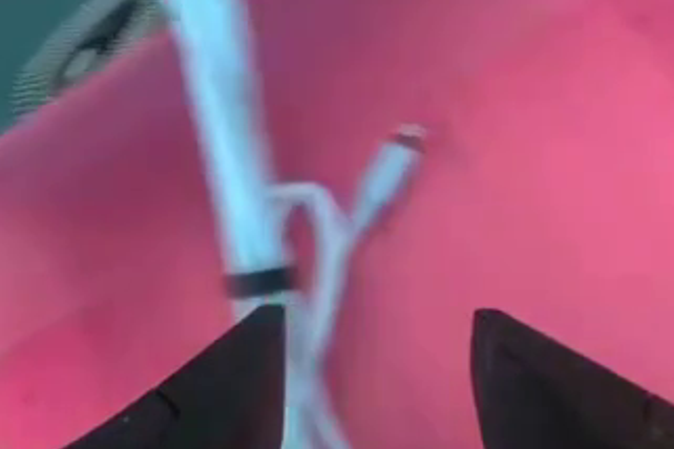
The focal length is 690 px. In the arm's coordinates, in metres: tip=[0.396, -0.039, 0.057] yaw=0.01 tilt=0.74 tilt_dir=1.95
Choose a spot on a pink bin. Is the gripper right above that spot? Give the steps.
Pink bin: pixel (662, 15)
Spot straight below the gripper: (439, 367)
Offset right in the image ≈ 0.060 m
Offset up in the image ≈ 0.083 m
Image right, in the arm's axes = (cos(yaw), sin(yaw)) = (cos(0.01), sin(0.01)) = (1.000, 0.010)
Image up, in the arm's axes = (-sin(yaw), cos(yaw)) = (-0.010, 1.000)
Move = offset right * image right + offset up * image up = 0.060 * (1.000, 0.010) + 0.083 * (-0.010, 1.000) = (0.059, 0.084) m
Goal = tip + move = (0.396, -0.039) + (0.059, 0.084) = (0.455, 0.045) m
Distance to move = sqrt(0.059^2 + 0.084^2) = 0.103 m
Lined up (within 0.02 m)? 0.103 >= 0.02, so no
